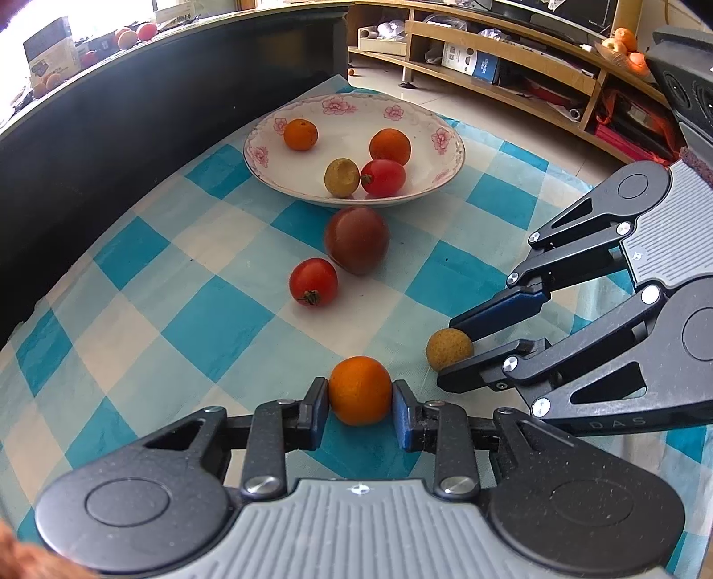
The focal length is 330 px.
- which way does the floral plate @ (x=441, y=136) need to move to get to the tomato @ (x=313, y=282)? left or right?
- Left
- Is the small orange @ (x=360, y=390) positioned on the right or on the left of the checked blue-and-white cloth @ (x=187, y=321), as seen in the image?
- Right
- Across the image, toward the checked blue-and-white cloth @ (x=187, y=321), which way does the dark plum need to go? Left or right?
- Left
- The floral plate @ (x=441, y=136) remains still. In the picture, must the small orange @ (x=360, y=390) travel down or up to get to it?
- Up
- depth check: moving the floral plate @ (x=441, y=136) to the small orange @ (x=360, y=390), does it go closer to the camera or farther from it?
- Closer
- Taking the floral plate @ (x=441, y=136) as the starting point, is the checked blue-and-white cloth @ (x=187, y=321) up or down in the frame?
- Down
